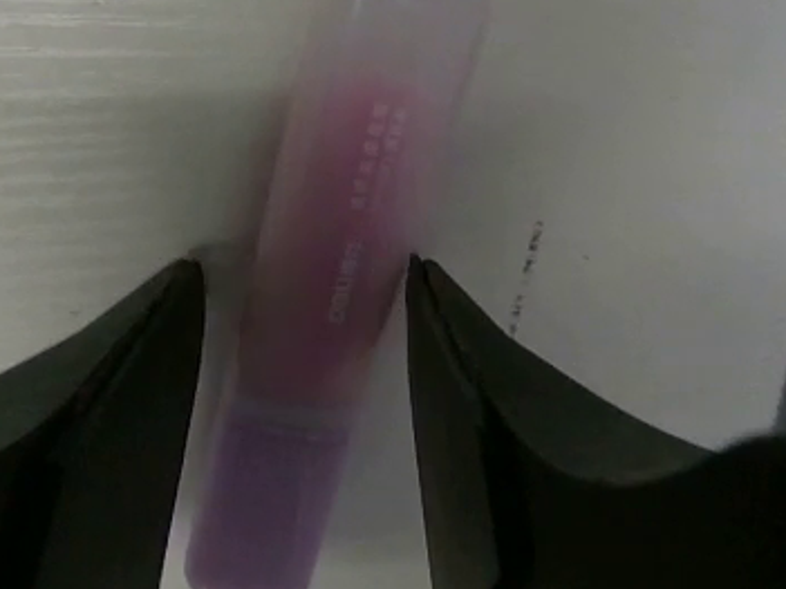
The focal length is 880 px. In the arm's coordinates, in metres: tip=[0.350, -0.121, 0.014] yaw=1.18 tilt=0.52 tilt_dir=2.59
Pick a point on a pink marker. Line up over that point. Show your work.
Pink marker: at (395, 39)
Where the gripper would land: (301, 278)
Offset right in the image ≈ 0.013 m
Offset up in the image ≈ 0.041 m
Image right, in the arm's axes = (cos(yaw), sin(yaw)) = (cos(1.18), sin(1.18)) = (0.381, 0.925)
Image up, in the arm's axes = (-sin(yaw), cos(yaw)) = (-0.925, 0.381)
Move = offset right × image right + offset up × image up = 0.013 × (0.381, 0.925) + 0.041 × (-0.925, 0.381) = (-0.033, 0.028) m
Goal = tip + move = (0.350, -0.121) + (-0.033, 0.028) = (0.317, -0.093) m
Length of the move = √((-0.033)² + 0.028²) = 0.043 m
Already lined up (within 0.02 m)? 0.043 ≥ 0.02, so no
